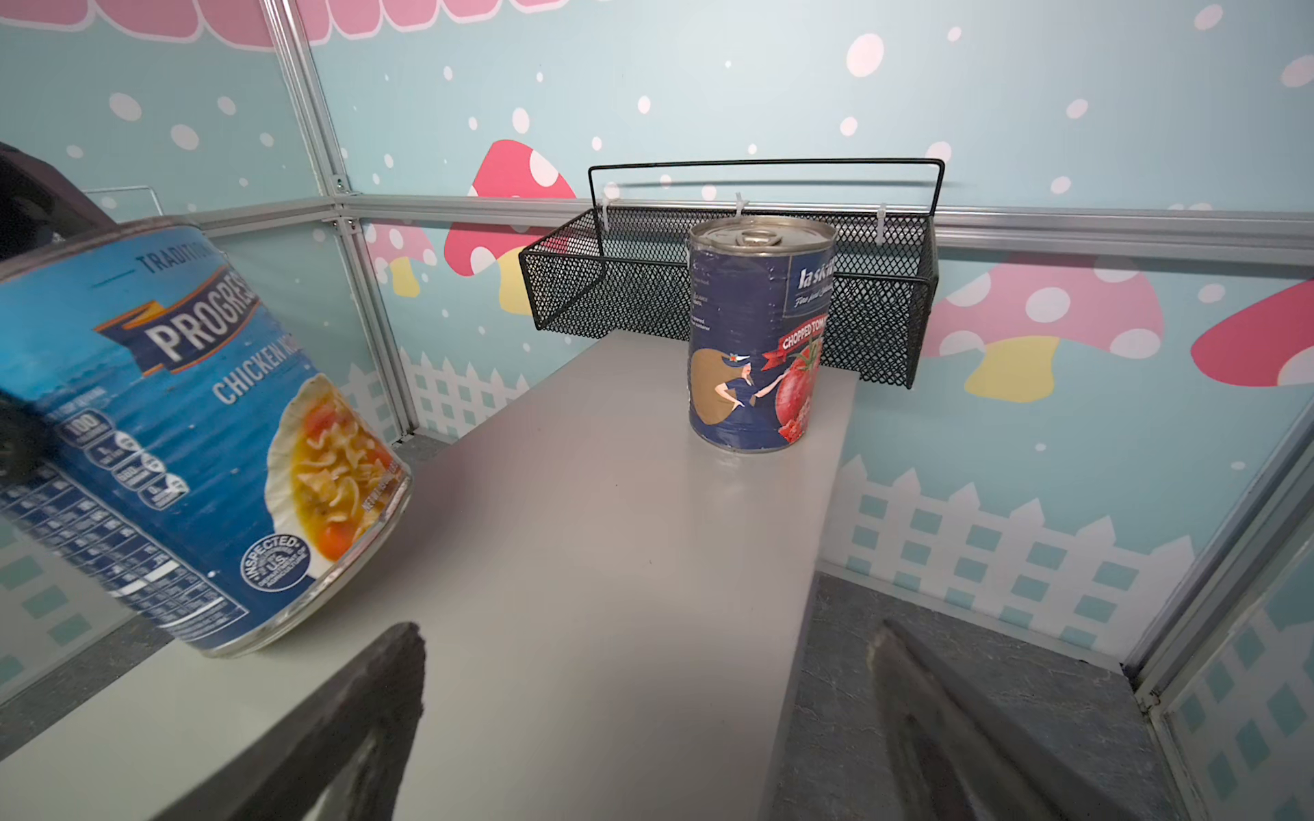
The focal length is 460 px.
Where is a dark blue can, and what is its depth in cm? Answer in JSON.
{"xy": [759, 261], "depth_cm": 20.9}
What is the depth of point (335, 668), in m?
0.16
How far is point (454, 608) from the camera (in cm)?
18.1
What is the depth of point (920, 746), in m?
0.08
